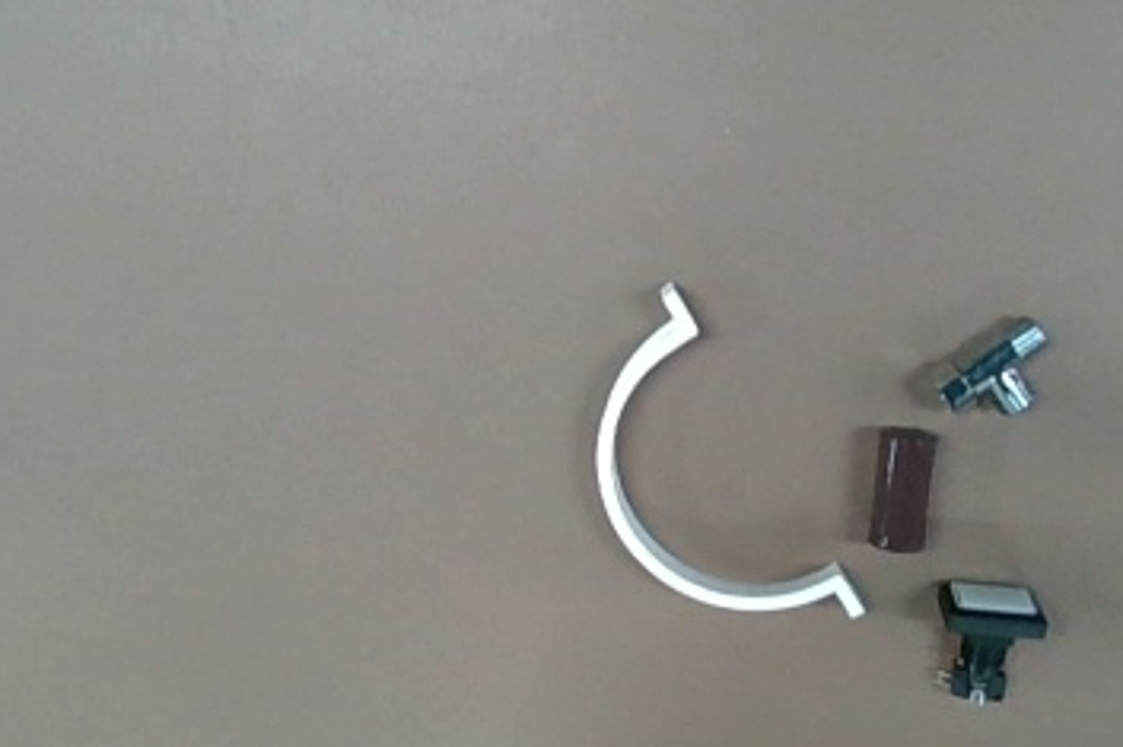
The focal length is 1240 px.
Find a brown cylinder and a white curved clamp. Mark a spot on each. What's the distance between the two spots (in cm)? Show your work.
Brown cylinder: pixel (905, 472), depth: about 62.6 cm
White curved clamp: pixel (825, 583), depth: about 64.6 cm
Difference in the image plane: about 7.0 cm
Depth difference = 64.6 - 62.6 = 2.0 cm
Total distance = sqrt(difference in the image plane^2 + depth difference^2) = sqrt(7.0^2 + 2.0^2) = 7.3 cm
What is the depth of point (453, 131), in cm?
63.9
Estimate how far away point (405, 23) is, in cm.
63.0
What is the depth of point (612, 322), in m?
0.651
